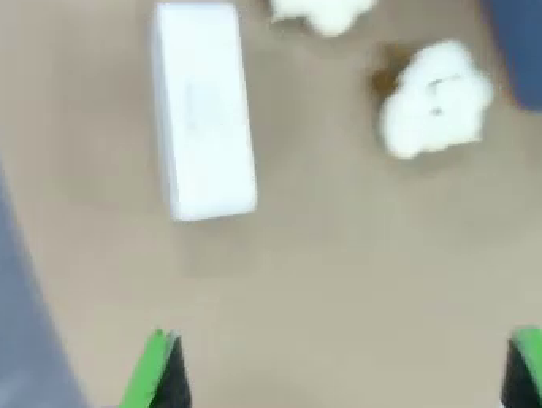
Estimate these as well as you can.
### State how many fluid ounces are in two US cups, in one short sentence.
Two US cups contain 16 US fluid ounces.

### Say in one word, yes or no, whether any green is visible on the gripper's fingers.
Yes

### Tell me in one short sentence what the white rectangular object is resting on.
The white rectangular object is resting on a flat beige-brown surface.

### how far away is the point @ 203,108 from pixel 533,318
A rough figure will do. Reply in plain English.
About 35 centimeters, straight-line.

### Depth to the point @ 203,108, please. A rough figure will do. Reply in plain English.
That's 34 centimeters.

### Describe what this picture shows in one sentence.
A blurry view from above shows a white rectangular block and two irregular white objects on a beige-brown surface, with green-and-black gripper tips at the bottom edge and blue areas at the sides.

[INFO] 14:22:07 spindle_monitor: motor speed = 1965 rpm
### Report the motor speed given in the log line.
1965 rpm

